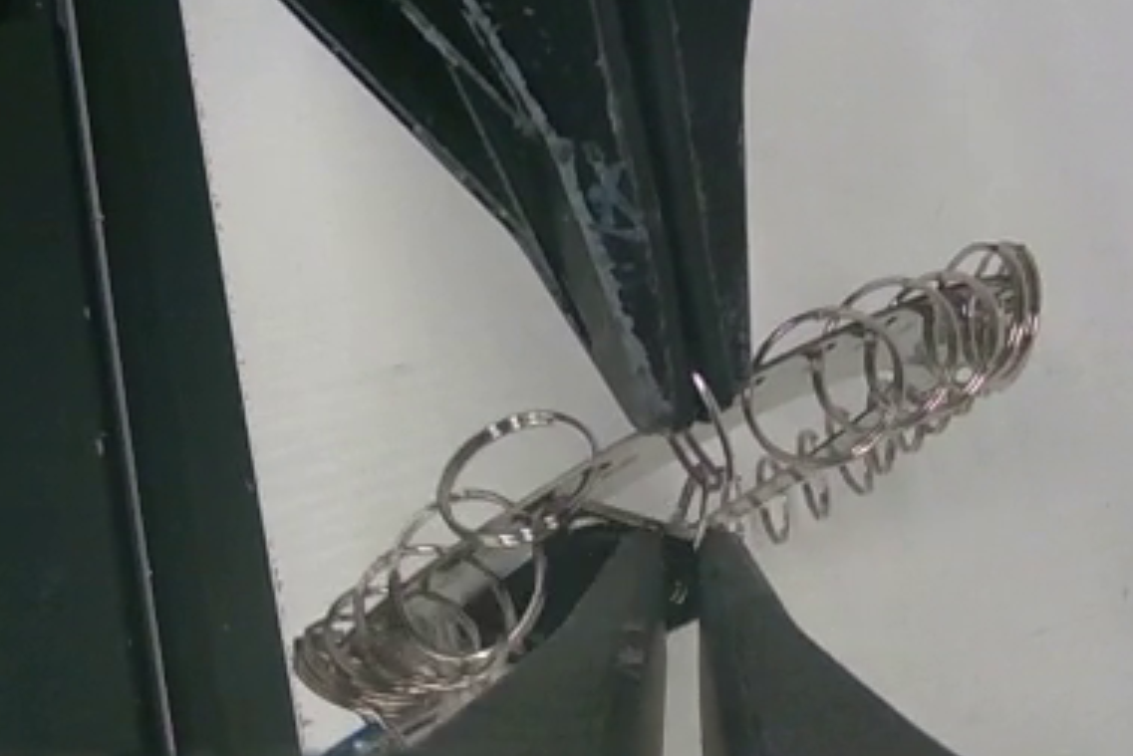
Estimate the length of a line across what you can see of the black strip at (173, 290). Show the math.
Physical size ≈ 3.1 cm
Opposite edges: (114, 300), (223, 282)
Apparent size = √((223 − 114)² + (300 − 282)²) = 110 px
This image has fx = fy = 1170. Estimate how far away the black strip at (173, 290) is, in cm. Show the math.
Distance = focal length × physical size / apparent size = 1170 × 3.1 / 110 = 33.0 cm
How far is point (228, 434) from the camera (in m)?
0.322
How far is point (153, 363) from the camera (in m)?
0.326
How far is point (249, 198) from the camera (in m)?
0.341
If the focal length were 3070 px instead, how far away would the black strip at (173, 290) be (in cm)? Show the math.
Distance = focal length × physical size / apparent size = 3070 × 3.1 / 110 = 86.5 cm
